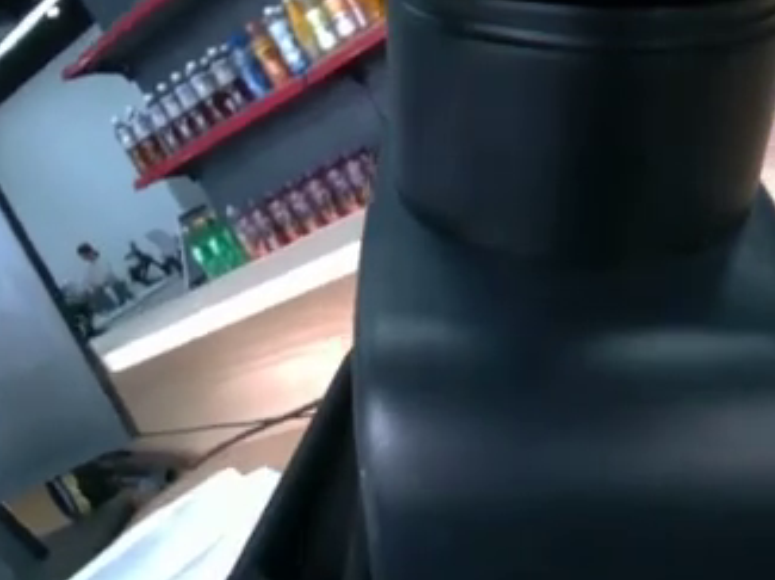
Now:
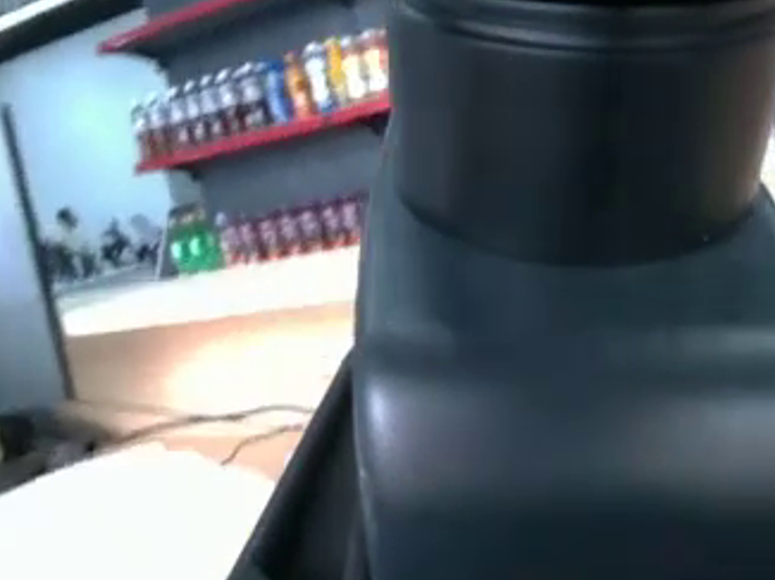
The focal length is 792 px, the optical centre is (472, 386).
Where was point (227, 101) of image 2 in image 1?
[203, 91]
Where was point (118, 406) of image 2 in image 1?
[183, 431]
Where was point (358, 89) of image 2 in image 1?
[328, 40]
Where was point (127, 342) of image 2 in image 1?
[174, 362]
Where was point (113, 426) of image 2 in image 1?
[185, 450]
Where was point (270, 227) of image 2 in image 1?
[281, 206]
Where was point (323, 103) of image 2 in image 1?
[296, 65]
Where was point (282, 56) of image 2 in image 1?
[243, 28]
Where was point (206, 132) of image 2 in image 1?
[191, 128]
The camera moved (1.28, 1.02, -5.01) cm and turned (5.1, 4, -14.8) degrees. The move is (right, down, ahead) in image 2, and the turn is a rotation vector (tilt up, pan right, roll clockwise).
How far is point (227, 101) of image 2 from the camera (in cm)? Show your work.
In image 1: (203, 91)
Lens distortion: small
With the camera's turn undone = (203, 91) rotated by (-5.1, -4, 14.8) degrees = (226, 98)
Shift in y = 98 - 101 = -3 px, too small to triangulate
Estimated depth ≈ 225.2 cm
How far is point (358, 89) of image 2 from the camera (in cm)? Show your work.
In image 1: (328, 40)
Lens distortion: small
With the camera's turn undone = (328, 40) rotated by (-5.1, -4, 14.8) degrees = (360, 86)
Shift in y = 86 - 89 = -3 px, too small to triangulate
Estimated depth ≈ 209.6 cm
